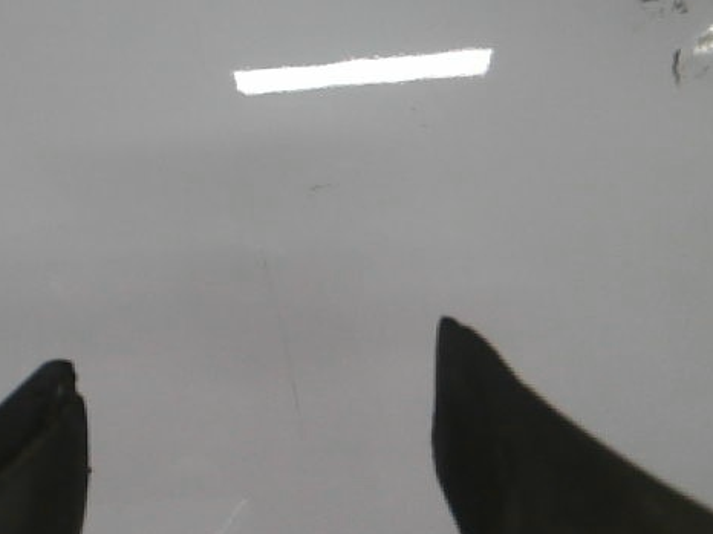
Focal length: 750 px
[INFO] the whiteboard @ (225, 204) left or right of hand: Left
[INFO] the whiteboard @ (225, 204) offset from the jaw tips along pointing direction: 9.1 inches
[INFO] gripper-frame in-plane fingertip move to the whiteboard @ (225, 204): 0.6 inches to the left, 2.1 inches down
